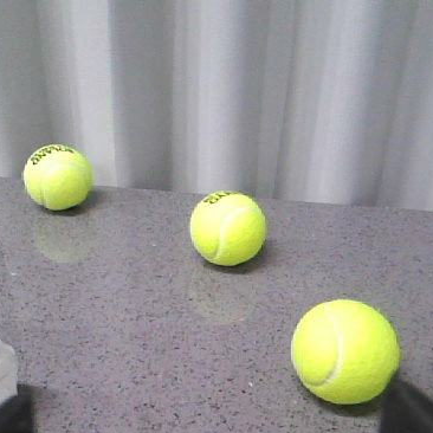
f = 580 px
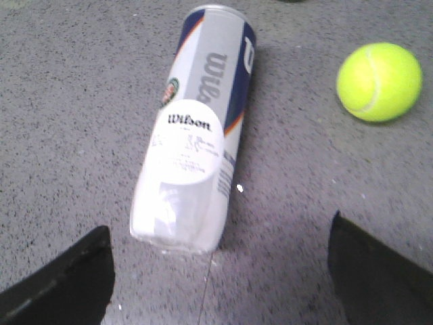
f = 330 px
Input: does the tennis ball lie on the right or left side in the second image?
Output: right
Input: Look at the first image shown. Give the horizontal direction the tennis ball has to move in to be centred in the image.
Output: left
